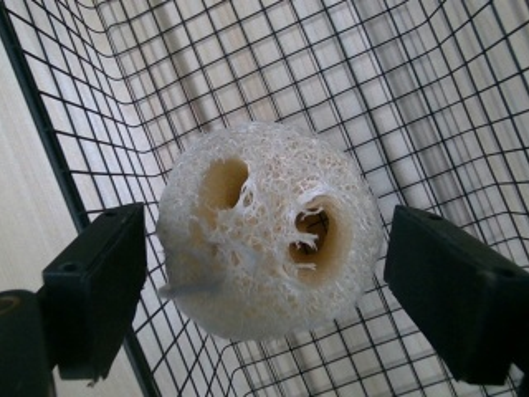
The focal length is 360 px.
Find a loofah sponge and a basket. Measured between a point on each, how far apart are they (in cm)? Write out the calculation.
Loofah sponge: pixel (268, 225), depth ≈ 9.6 cm
Basket: pixel (432, 83), depth ≈ 16.3 cm
Difference across the image ≈ 10.1 cm
Depth difference = 16.3 - 9.6 = 6.7 cm
Total distance = √(difference across the image² + depth difference²) = √(10.1² + 6.7²) = 12.1 cm
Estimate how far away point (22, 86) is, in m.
0.104
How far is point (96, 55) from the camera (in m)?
0.184
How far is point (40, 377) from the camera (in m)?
0.047
